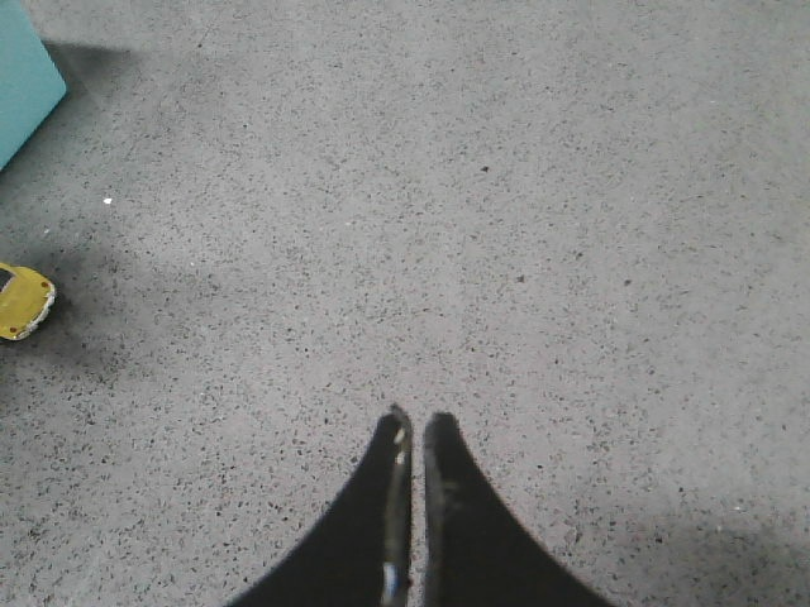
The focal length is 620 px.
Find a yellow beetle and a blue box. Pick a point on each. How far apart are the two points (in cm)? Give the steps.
Yellow beetle: pixel (27, 291), depth ≈ 38.2 cm
Blue box: pixel (32, 85), depth ≈ 48.1 cm
Offset in the image plane ≈ 16.9 cm
Depth offset = 48.1 - 38.2 = 9.9 cm
Distance = sqrt(offset in the image plane^2 + depth offset^2) = sqrt(16.9^2 + 9.9^2) = 19.6 cm
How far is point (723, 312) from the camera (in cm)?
33.9
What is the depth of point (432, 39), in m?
0.501
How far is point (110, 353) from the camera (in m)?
0.375
